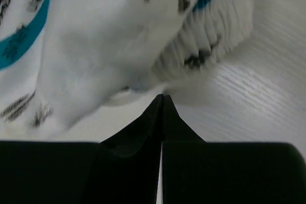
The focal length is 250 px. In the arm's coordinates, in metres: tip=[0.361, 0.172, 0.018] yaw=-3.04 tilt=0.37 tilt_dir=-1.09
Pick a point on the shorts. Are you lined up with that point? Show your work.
Shorts: at (123, 14)
Going straight down, the gripper lands at: (164, 95)
Offset right in the image ≈ -0.007 m
Offset up in the image ≈ 0.064 m
Image right, in the arm's axes = (cos(yaw), sin(yaw)) = (cos(-3.04), sin(-3.04)) = (-0.995, -0.101)
Image up, in the arm's axes = (-sin(yaw), cos(yaw)) = (0.101, -0.995)
Move = offset right × image right + offset up × image up = -0.007 × (-0.995, -0.101) + 0.064 × (0.101, -0.995) = (0.013, -0.063) m
Goal = tip + move = (0.361, 0.172) + (0.013, -0.063) = (0.374, 0.109) m
Length of the move = √(0.013² + (-0.063)²) = 0.064 m
Lined up (within 0.02 m)? 0.064 ≥ 0.02, so no
